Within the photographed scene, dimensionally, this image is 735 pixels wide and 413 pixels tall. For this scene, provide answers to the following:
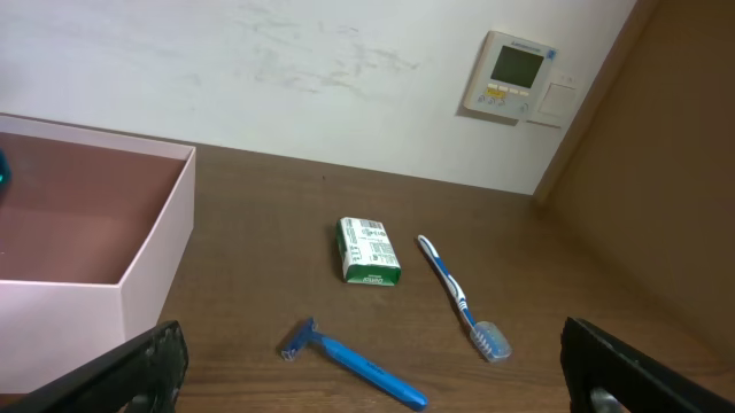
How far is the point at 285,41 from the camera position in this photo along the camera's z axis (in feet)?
1.746

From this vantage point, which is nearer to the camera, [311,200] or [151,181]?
[151,181]

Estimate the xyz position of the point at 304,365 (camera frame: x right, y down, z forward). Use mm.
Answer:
(-46, 124, 287)

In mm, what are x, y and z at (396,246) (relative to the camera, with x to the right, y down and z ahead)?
(41, 52, 471)

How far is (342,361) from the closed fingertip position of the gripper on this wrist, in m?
0.210

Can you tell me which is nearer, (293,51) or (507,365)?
(507,365)

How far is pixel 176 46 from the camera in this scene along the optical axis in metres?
0.508

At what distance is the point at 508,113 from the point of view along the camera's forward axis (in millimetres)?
648

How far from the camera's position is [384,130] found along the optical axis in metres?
0.634

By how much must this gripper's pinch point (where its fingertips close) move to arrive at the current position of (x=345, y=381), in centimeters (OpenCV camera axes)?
(-1.4, 10.0, 18.9)

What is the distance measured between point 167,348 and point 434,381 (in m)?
0.265

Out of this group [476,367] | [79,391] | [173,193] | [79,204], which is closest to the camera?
[79,391]

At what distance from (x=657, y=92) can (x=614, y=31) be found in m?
0.133

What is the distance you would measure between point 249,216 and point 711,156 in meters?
0.612

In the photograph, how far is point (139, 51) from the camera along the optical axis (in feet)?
1.647

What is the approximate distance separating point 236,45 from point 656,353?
65.3 centimetres

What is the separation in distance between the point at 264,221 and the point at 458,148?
39.8 centimetres

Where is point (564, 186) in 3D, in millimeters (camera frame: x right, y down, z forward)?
(393, -37, 728)

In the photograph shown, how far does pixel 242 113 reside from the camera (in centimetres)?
57.2

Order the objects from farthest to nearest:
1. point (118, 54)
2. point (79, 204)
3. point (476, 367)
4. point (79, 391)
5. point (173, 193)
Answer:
point (118, 54), point (79, 204), point (476, 367), point (173, 193), point (79, 391)

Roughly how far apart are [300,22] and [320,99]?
113mm

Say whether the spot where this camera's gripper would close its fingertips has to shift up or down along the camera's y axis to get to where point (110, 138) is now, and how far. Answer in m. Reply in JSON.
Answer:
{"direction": "up", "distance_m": 0.095}

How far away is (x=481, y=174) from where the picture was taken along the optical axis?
725 mm

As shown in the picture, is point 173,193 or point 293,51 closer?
point 173,193

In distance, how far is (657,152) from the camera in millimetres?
565

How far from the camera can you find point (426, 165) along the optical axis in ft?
2.257

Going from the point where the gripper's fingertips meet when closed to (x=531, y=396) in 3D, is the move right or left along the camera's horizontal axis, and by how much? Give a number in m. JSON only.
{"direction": "right", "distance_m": 0.144}
